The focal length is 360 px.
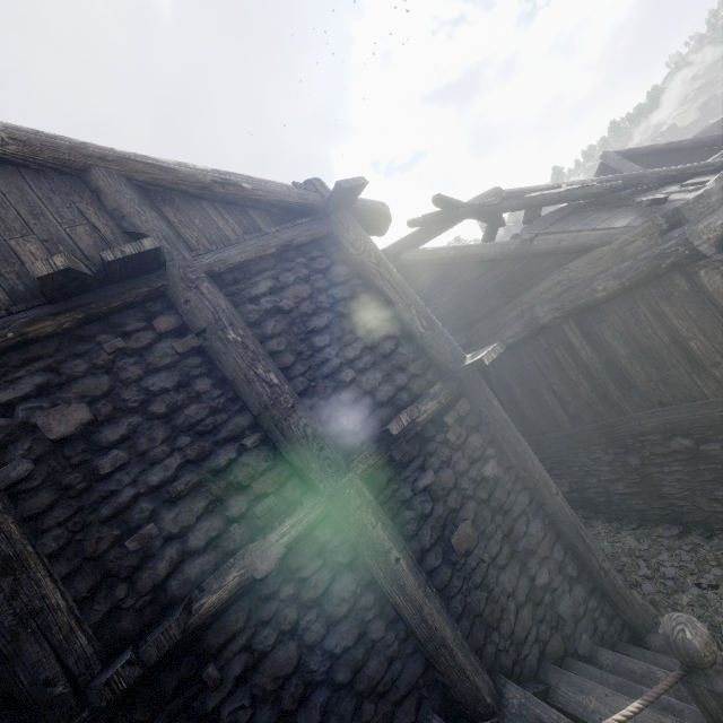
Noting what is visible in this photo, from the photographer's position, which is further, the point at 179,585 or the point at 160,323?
the point at 160,323

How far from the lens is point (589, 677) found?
4105 millimetres

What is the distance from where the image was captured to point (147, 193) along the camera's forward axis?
4203 millimetres

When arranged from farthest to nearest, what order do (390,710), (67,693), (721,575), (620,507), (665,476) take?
(620,507) → (665,476) → (721,575) → (390,710) → (67,693)

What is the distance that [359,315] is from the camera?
15.9ft

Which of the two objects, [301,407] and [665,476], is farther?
[665,476]

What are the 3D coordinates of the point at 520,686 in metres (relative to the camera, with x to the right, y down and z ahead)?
(1.75, 3.59, 3.99)

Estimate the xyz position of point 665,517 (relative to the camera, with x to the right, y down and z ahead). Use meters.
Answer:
(5.67, 2.91, 6.73)

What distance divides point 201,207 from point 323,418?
300 cm

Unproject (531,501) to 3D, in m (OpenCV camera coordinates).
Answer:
(2.37, 1.95, 5.04)

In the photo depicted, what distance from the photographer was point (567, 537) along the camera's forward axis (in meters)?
5.06

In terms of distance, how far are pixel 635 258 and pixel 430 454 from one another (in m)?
4.52

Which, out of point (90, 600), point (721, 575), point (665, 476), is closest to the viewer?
point (90, 600)

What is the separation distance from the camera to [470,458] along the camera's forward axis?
4730 millimetres

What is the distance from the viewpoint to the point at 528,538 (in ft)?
15.8

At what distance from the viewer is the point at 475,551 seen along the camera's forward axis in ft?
14.0

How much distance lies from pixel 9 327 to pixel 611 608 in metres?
7.72

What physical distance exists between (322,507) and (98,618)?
74.8 inches

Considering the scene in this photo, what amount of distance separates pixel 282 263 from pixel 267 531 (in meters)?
3.11

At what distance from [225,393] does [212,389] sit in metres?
0.13

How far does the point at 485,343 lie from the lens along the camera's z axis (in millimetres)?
8438

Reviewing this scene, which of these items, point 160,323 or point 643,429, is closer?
point 160,323

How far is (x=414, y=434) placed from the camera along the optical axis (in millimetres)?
4457
